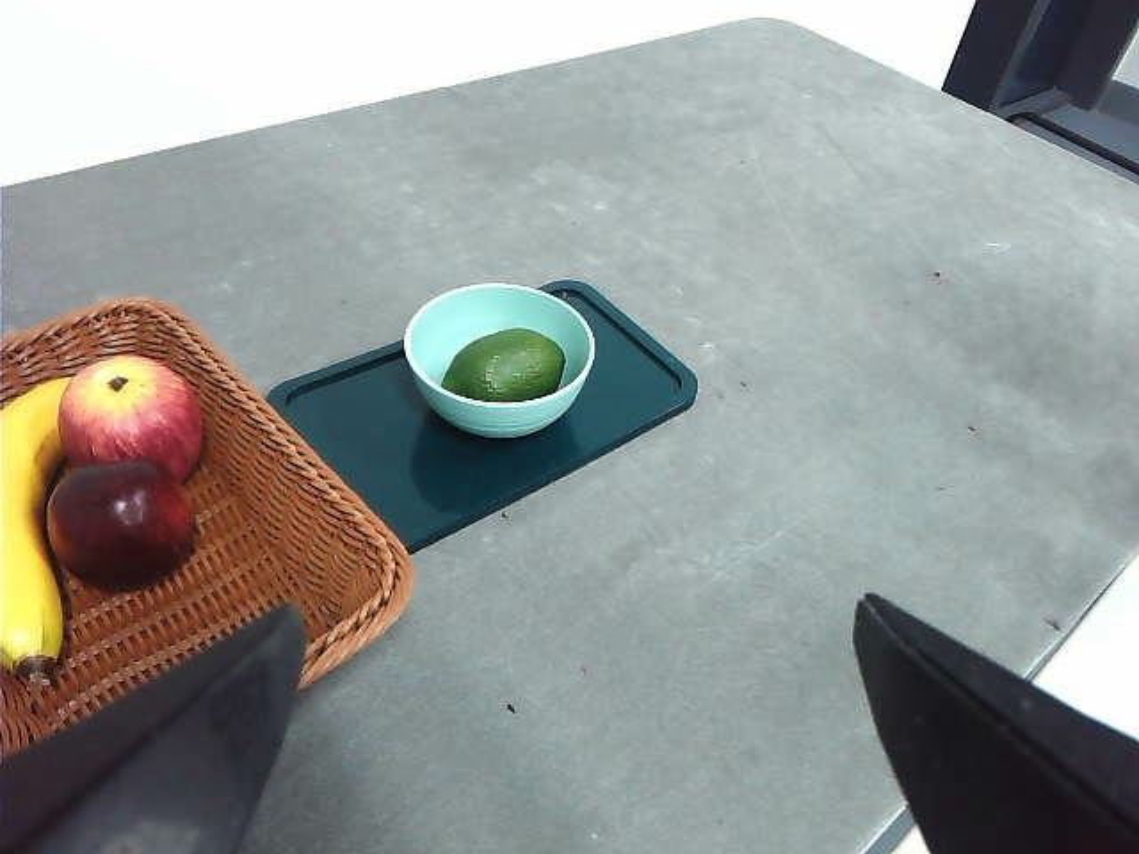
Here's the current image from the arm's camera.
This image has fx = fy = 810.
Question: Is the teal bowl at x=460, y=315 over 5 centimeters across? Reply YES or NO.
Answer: YES

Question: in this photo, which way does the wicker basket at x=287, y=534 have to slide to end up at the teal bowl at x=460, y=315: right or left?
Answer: right

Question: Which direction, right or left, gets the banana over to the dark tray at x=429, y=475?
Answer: right

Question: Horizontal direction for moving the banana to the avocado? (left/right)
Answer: right

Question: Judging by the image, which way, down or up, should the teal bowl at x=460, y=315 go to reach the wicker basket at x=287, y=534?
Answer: down

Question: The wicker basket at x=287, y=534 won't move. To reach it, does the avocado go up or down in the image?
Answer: down

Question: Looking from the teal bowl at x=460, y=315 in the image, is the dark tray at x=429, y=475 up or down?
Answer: down

